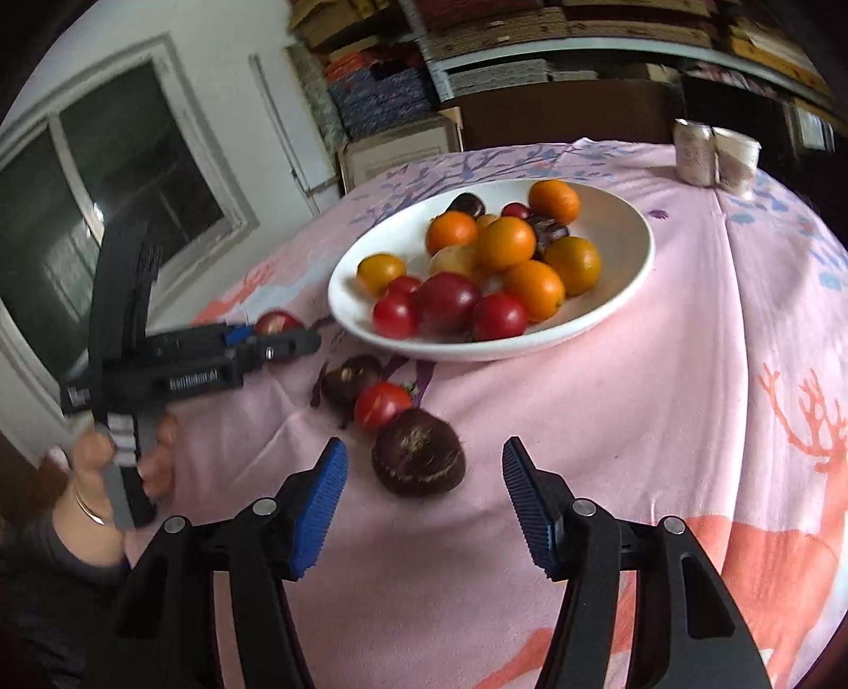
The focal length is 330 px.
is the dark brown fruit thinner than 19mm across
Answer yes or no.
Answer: no
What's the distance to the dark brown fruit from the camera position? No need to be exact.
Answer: 139mm
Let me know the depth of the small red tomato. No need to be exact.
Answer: 162mm
